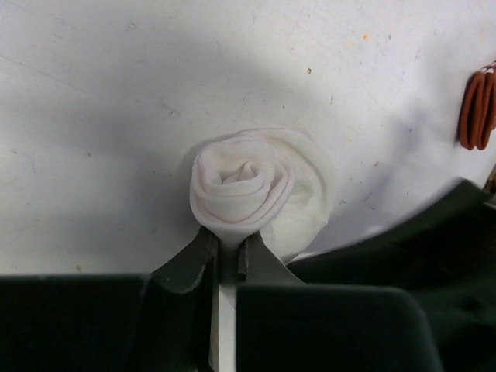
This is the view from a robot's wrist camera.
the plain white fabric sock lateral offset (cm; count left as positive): -1.3
